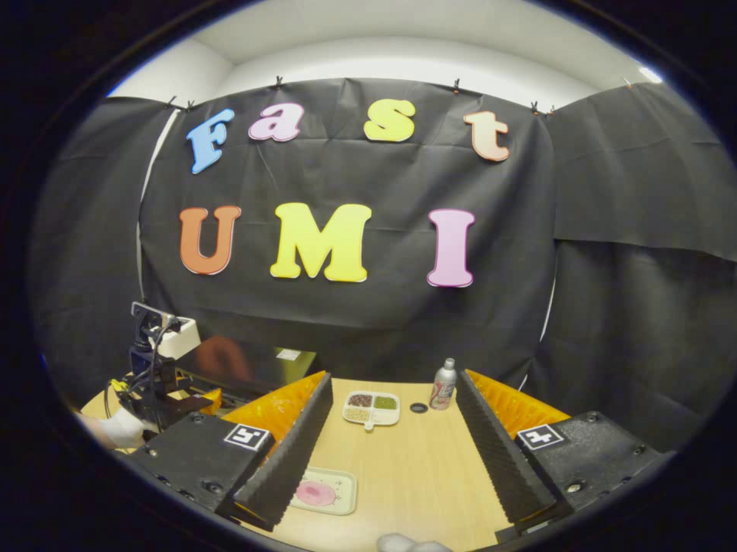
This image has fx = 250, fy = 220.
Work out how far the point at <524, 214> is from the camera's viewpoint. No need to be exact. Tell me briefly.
About 75 cm from the camera.
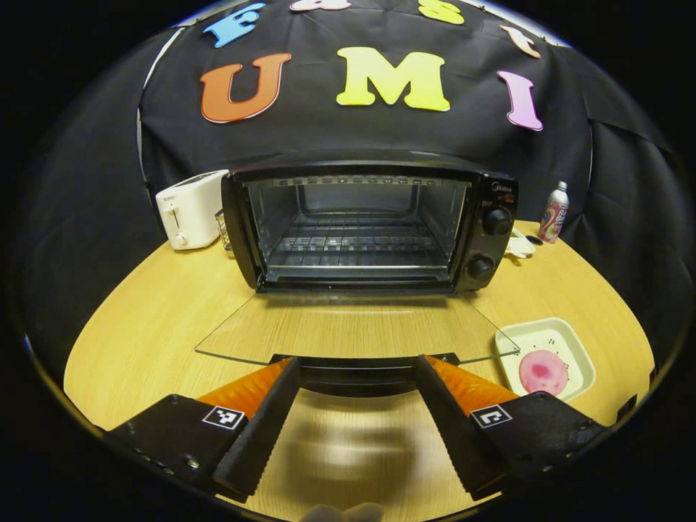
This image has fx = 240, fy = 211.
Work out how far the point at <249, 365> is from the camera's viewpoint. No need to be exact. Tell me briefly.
About 20 cm from the camera.
